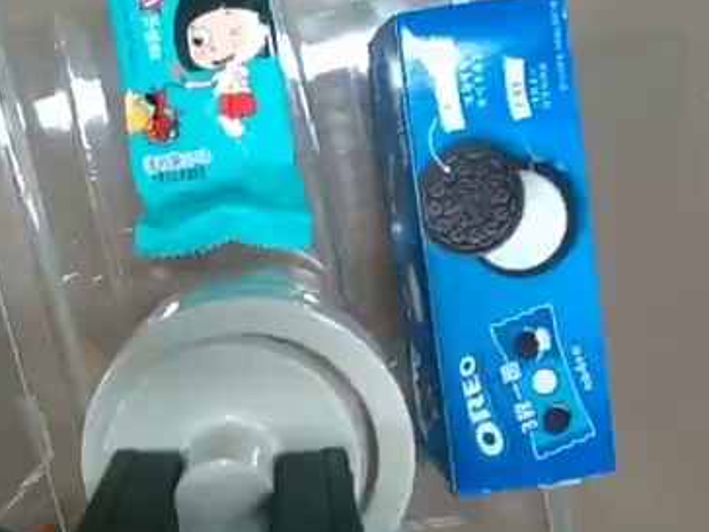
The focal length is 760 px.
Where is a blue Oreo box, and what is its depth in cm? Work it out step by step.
Location: (474, 88)
Endpoints: (462, 3), (524, 485)
Apparent span = √((524 − 462)² + (485 − 3)²) = 486 px
True span ≈ 17.3 cm
Depth = focal length × true span ÷ apparent span = 760 × 17.3 ÷ 486 = 27.1 cm
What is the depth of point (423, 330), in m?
0.287
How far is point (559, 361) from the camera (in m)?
0.270
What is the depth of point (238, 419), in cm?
16.0
